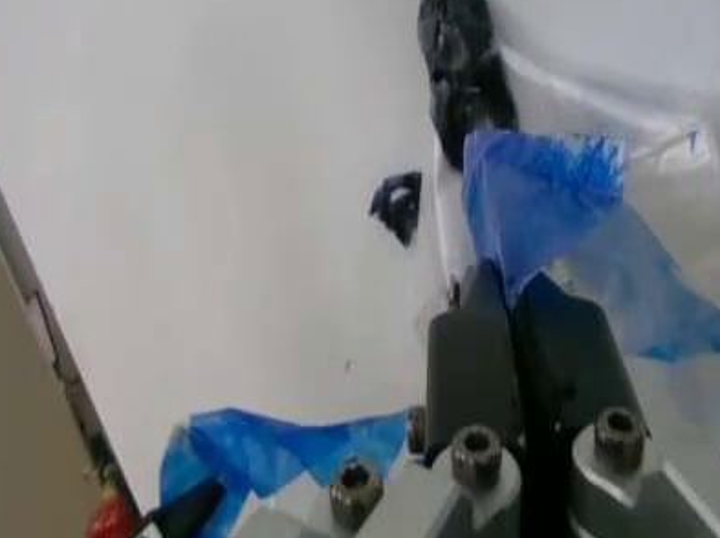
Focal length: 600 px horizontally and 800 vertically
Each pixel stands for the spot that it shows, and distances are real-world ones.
Measure the straight-line distance from pixel (396, 180) to pixel (352, 150).
5.2cm
Estimate, in the real 3D scene, the distance from pixel (17, 312) to pixel (576, 526).
244.7cm
the depth at pixel (17, 332)?
219.7cm
How far away from the viewer does pixel (13, 312) sit?
220.5cm
Please report the distance between the lens and pixel (396, 180).
50.1cm
nearer the camera? pixel (72, 291) or pixel (17, 312)
Pixel (72, 291)
